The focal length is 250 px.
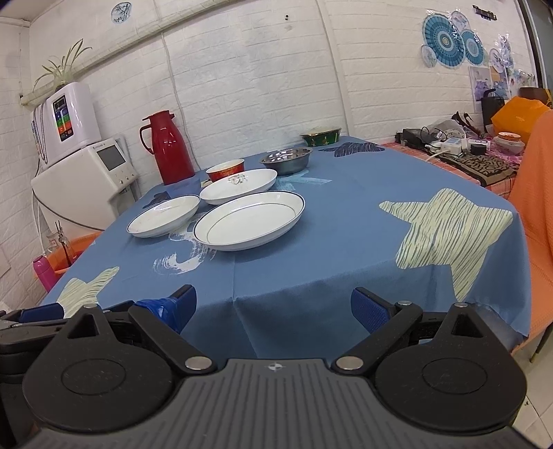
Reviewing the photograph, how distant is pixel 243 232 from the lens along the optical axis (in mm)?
396

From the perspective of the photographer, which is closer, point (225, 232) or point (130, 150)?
point (225, 232)

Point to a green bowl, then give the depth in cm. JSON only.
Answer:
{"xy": [320, 135], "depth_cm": 89.8}

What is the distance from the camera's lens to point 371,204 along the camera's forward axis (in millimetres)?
395

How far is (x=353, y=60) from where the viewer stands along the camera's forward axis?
922 mm

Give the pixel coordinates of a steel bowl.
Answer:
(286,159)

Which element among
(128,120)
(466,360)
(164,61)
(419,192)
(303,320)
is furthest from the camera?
(128,120)

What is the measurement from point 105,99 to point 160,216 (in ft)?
2.61

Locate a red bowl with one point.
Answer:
(225, 169)

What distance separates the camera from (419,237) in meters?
0.28

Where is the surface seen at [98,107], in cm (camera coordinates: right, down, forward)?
(-80.7, -53.6, 87.6)

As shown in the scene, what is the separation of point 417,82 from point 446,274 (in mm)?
1134

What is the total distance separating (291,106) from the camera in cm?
99.5

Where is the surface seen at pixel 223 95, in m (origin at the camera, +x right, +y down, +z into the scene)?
(-0.216, -0.529, 0.948)

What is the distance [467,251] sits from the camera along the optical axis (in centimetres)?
26.2

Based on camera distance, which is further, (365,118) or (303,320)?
(365,118)

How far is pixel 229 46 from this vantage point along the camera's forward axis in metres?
0.86

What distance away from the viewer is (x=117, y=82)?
0.85m

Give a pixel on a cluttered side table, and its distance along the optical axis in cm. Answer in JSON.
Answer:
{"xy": [473, 165], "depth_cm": 64.9}

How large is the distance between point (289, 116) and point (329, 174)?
550mm

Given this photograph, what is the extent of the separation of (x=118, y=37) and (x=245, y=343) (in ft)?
4.07
